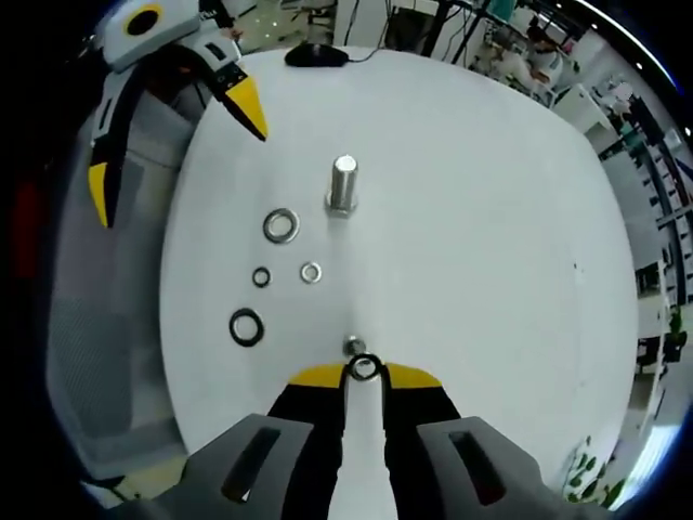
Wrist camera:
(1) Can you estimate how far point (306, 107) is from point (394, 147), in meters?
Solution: 0.132 m
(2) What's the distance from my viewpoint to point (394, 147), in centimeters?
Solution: 24.8 cm.
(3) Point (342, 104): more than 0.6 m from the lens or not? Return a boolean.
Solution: false
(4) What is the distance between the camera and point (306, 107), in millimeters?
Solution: I'd estimate 251 mm.
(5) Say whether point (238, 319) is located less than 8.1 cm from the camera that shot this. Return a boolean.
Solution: false
